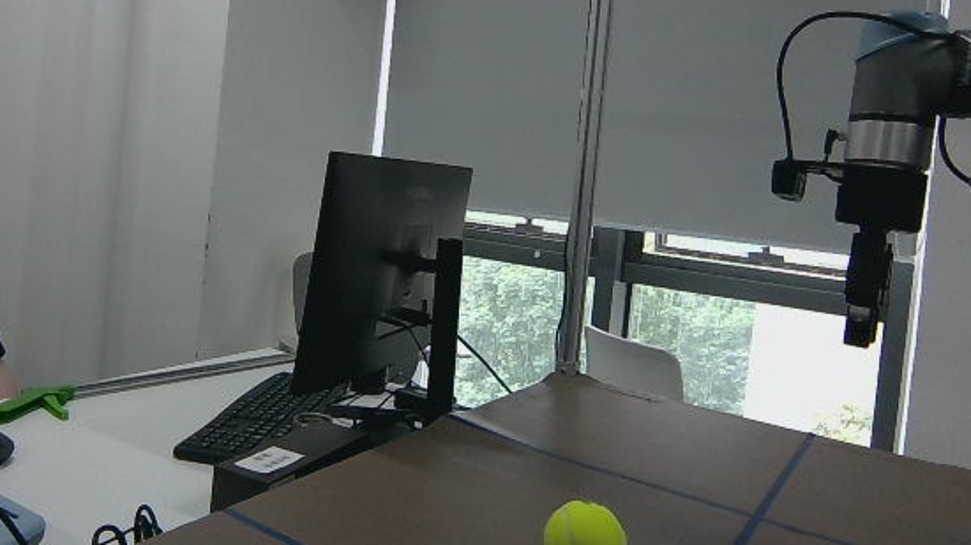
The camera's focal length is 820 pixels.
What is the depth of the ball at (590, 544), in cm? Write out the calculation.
True size ~ 6.7 cm
Edge pixels: (544, 544), (625, 544)
Size in the image = 625 - 544 = 81 px
Depth = focal length * true size / size in the image = 820 * 6.7 / 81 = 67.8 cm
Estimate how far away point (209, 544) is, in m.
0.70
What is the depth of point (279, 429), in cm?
125.8
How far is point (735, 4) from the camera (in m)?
2.54
